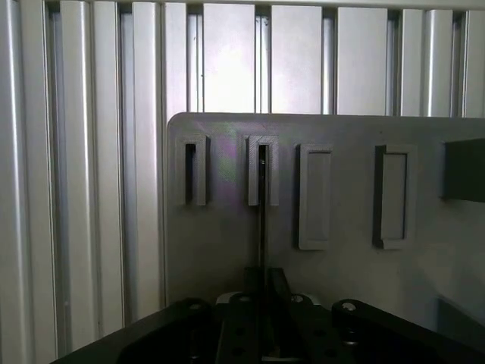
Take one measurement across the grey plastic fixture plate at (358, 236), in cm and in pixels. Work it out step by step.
Actual size: about 17.9 cm
Opposite edges: (167, 214), (469, 222)
Size in the image = sqrt((469 - 167)^2 + (222 - 214)^2) = 302 px
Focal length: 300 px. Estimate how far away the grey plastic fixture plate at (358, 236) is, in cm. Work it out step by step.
Depth = focal length * actual size / size in the image = 300 * 17.9 / 302 = 17.8 cm
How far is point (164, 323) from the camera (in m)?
0.089
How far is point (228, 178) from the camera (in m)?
0.169
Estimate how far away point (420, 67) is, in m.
0.180
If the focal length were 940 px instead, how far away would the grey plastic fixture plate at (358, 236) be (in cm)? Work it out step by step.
Depth = focal length * actual size / size in the image = 940 * 17.9 / 302 = 55.7 cm
